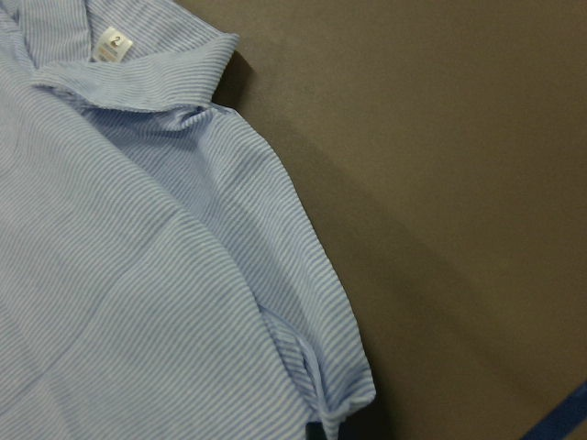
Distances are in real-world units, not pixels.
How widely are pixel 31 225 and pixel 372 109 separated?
7.25 inches

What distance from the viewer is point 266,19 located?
248 millimetres

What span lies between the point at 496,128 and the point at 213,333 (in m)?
0.161

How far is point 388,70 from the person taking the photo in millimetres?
224

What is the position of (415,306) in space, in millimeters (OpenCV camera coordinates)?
(55, 40, 192)

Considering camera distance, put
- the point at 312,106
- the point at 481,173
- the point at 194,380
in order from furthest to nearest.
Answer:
the point at 312,106
the point at 481,173
the point at 194,380

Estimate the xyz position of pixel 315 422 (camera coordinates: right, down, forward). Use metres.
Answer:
(0.008, 0.077, 0.159)

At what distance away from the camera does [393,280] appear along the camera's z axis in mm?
196

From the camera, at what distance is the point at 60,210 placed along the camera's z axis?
21.0 centimetres

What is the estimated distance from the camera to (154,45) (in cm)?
25.5

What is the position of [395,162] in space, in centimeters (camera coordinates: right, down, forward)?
(5.0, -2.8, 21.0)

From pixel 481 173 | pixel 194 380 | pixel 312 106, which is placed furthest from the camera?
pixel 312 106

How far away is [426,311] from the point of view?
0.190m

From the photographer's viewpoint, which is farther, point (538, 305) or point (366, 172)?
point (366, 172)

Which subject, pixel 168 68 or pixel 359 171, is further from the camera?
pixel 168 68

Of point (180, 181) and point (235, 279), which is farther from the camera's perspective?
point (180, 181)

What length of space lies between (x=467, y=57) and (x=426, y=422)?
17.6 centimetres

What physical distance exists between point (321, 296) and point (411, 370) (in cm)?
5.3

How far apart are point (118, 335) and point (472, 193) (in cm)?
17.2

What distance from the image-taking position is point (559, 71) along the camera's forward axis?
0.675ft

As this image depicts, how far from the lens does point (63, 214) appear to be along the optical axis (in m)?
0.209

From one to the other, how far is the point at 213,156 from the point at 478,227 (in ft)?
0.442

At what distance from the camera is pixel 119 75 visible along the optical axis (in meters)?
0.245
